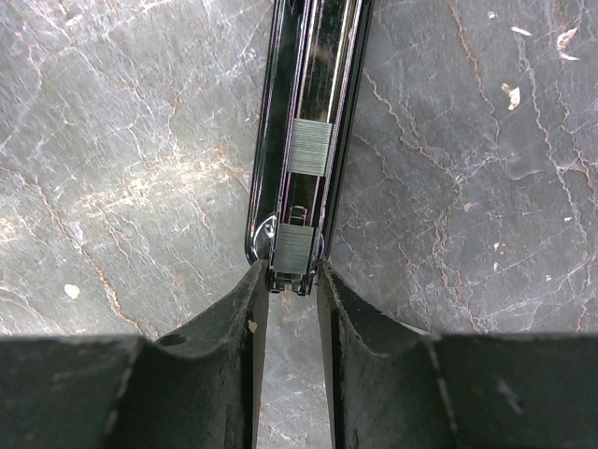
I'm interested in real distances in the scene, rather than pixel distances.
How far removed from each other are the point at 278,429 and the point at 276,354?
0.177 ft

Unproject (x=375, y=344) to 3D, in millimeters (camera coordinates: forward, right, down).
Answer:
(70, 15, 23)

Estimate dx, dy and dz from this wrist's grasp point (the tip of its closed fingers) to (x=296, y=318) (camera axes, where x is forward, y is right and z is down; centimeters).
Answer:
(2.6, 0.2, 2.7)

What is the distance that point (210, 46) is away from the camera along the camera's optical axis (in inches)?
5.07

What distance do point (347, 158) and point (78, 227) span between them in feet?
0.377

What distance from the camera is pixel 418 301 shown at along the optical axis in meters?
0.175

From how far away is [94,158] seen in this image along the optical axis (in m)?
0.142

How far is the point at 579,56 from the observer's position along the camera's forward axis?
137 millimetres

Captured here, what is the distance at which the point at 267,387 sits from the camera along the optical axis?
0.628 ft

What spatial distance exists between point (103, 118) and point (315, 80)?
0.081 metres

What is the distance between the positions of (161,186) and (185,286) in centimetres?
4.7

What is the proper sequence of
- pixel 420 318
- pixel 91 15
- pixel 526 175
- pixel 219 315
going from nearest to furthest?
pixel 219 315 → pixel 91 15 → pixel 526 175 → pixel 420 318

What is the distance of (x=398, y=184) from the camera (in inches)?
5.99

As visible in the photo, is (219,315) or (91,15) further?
(91,15)

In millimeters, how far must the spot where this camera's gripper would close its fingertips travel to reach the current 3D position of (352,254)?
31

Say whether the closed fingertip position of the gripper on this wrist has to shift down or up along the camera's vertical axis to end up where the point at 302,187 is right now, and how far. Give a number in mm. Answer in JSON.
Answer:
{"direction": "up", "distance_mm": 32}

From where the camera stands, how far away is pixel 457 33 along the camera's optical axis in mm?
131

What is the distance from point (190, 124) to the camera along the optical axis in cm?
13.9

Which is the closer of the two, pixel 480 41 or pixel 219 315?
pixel 219 315

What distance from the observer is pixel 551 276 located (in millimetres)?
174

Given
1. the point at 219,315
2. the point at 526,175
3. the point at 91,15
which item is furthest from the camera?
the point at 526,175

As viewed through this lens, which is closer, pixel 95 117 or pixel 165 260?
pixel 95 117

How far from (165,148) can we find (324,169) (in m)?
0.062

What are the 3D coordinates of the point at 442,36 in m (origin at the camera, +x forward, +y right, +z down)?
(0.131, 0.053, -0.069)

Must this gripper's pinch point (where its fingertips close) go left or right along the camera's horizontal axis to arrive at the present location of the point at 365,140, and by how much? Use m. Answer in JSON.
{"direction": "right", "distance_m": 0.029}

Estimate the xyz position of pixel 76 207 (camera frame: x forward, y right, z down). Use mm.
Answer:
(149, -91, -7)

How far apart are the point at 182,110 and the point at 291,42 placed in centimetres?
4.8
